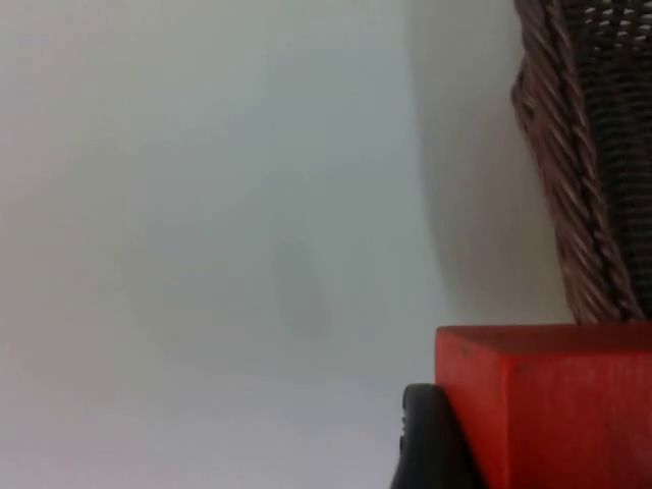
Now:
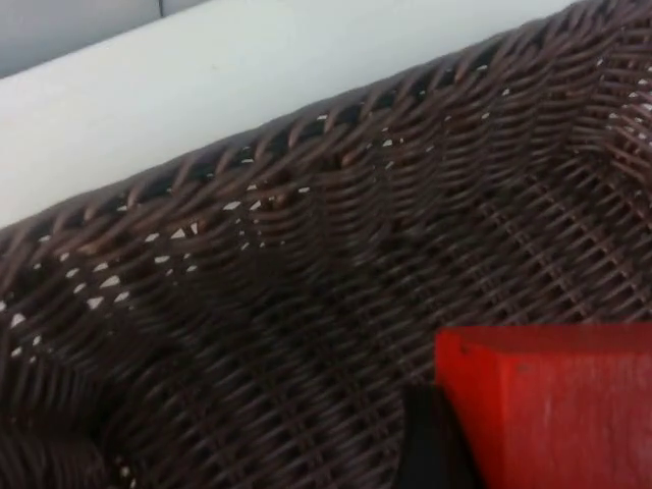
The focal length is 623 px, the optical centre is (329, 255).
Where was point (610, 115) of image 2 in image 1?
out of view
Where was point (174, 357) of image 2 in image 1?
[597, 70]
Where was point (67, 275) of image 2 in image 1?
out of view
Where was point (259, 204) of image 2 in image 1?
out of view
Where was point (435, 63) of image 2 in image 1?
out of view
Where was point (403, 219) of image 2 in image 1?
out of view
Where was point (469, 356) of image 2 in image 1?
on the gripper
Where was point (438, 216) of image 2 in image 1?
out of view
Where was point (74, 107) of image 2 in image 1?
out of view
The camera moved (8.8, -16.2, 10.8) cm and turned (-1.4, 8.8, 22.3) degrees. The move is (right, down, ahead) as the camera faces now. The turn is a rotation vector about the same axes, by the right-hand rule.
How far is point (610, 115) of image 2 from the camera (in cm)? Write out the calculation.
Same point in image 1: out of view, so can't triangulate
Depth ≈ 24.9 cm
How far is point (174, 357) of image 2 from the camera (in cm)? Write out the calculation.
Same point in image 1: (597, 70)
Lens distortion: small
Without the rotation = (597, 70) rotated by (1.4, -8.8, -22.3) degrees = (406, -5)
Shift in y = -5 - 357 = -362 px
Pixels from centre = -5 - 255 = -260 px
Depth = (focal length × move down - pixels from centre × move ahead) / shift = (623 × (-16.2) - (-260) × 10.8) / (-362) = (-10092.6 - (-2808)) / (-362) = -7284.6 / (-362) = 20.1 cm
